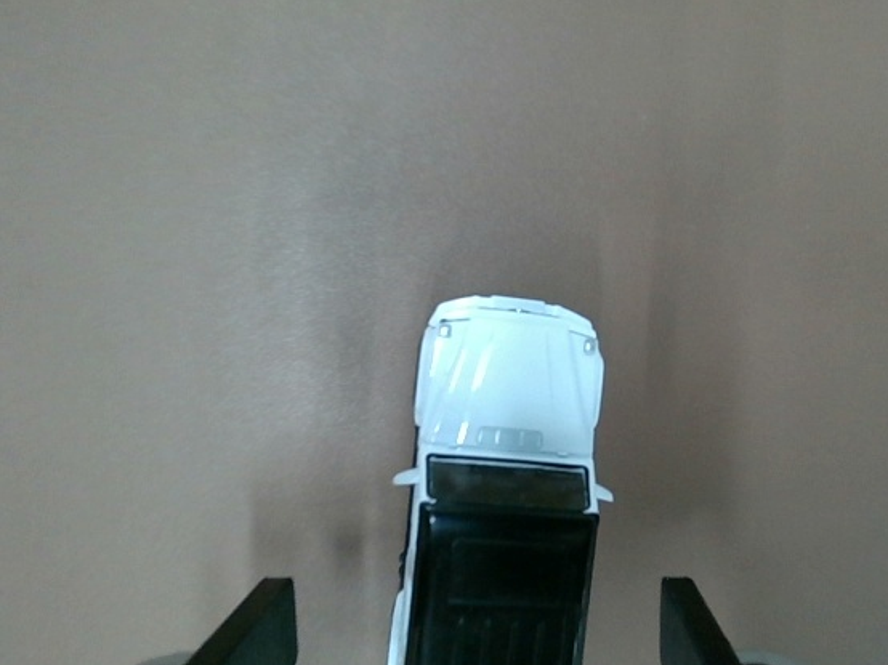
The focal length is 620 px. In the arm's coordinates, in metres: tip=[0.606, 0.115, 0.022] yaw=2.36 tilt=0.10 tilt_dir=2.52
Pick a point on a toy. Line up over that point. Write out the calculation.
Toy: pixel (505, 510)
Where the gripper would land: (478, 591)
Error right in the picture: about 0.006 m
Error up in the picture: about 0.028 m
Picture right, in the arm's axes = (cos(yaw), sin(yaw)) = (cos(2.36), sin(2.36)) = (-0.710, 0.704)
Picture up, in the arm's axes = (-sin(yaw), cos(yaw)) = (-0.704, -0.710)
Move = error right * picture right + error up * picture up = 0.006 * (-0.710, 0.704) + 0.028 * (-0.704, -0.710) = (-0.024, -0.016) m
New position = tip + move = (0.606, 0.115) + (-0.024, -0.016) = (0.582, 0.099) m
Distance to move = sqrt((-0.024)^2 + (-0.016)^2) = 0.029 m
Lined up to begin with (within 0.02 m)? 0.029 >= 0.02, so no
